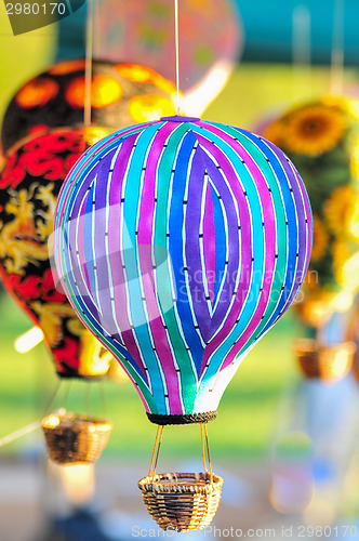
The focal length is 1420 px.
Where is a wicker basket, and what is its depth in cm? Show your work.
Position in the image: (182, 499)
Endpoints: (143, 498), (218, 500)
Span in pixels = √((218 − 143)² + (500 − 498)²) = 75 px
Real span ≈ 6.1 cm
Distance from the camera = focal length × real span / span in pixels = 1420 × 6.1 / 75 = 115.5 cm
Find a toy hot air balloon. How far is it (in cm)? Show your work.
Position in the image: (181, 268)
Endpoints: (177, 525), (184, 119)
Span in pixels = √((184 − 177)² + (525 − 119)²) = 406 px
Real span ≈ 31.1 cm
Distance from the camera = focal length × real span / span in pixels = 1420 × 31.1 / 406 = 108.8 cm
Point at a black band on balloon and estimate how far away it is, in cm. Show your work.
Position in the image: (182, 418)
Endpoints: (149, 419), (216, 416)
Span in pixels = √((216 − 149)² + (419 − 416)²) = 67 px
Real span ≈ 5.5 cm
Distance from the camera = focal length × real span / span in pixels = 1420 × 5.5 / 67 = 116.6 cm
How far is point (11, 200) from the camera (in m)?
1.260
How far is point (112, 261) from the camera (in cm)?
107.6
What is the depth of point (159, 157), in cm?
107.8
